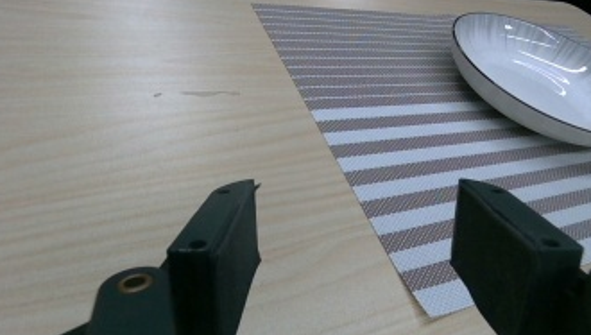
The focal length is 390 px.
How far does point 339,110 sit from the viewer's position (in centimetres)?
27.1

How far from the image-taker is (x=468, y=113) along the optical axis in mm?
301

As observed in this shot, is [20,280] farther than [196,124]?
No

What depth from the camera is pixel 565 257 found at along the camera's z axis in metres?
0.07

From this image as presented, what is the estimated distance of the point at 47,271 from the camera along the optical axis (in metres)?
0.16

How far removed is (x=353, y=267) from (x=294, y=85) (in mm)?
147

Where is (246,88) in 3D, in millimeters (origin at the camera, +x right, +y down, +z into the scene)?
(-33, -53, 269)

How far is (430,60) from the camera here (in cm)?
35.4

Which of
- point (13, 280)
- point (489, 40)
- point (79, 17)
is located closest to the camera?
point (13, 280)

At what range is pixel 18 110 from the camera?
0.716 feet

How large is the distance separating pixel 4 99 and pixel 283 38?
7.57 inches

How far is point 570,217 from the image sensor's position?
9.40 inches

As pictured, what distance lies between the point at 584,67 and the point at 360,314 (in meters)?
0.36

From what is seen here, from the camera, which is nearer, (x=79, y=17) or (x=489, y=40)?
(x=79, y=17)

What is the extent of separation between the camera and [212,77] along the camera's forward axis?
27.0cm

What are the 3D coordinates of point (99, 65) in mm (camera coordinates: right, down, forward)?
(-123, -64, 257)

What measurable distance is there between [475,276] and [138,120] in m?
0.20
